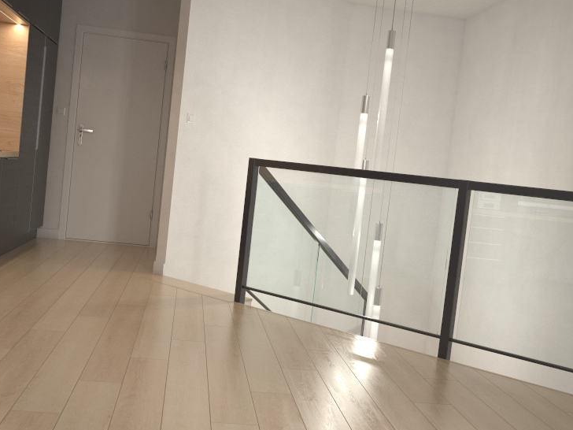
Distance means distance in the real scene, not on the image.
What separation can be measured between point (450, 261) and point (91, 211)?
4.24 m

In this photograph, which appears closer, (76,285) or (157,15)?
(76,285)

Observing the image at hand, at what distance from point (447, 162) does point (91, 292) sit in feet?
14.0

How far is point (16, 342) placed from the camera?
332 centimetres

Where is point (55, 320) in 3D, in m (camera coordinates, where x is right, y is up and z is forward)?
(-1.27, -0.58, 3.81)

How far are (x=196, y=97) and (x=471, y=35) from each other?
3.17 metres

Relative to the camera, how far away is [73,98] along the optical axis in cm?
687

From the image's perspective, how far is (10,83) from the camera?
5630mm

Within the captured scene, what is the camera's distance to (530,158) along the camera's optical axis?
18.5ft

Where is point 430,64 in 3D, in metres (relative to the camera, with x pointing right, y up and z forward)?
(1.52, 1.58, 7.34)

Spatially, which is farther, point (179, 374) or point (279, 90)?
point (279, 90)

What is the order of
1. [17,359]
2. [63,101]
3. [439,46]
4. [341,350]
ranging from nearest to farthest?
1. [17,359]
2. [341,350]
3. [63,101]
4. [439,46]

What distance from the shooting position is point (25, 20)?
5.48 metres

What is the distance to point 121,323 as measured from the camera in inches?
154

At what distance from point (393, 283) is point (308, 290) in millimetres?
620

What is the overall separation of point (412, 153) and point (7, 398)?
5.51 meters

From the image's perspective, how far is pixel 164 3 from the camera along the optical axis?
6922 mm

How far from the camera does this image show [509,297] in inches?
146

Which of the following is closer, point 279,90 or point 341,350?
point 341,350

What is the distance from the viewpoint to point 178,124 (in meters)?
5.48

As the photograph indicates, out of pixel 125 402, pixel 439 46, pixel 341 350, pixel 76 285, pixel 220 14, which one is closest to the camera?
pixel 125 402

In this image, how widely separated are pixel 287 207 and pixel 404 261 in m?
0.91

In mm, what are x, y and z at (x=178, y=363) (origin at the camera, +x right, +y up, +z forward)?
(-508, -696, 3276)
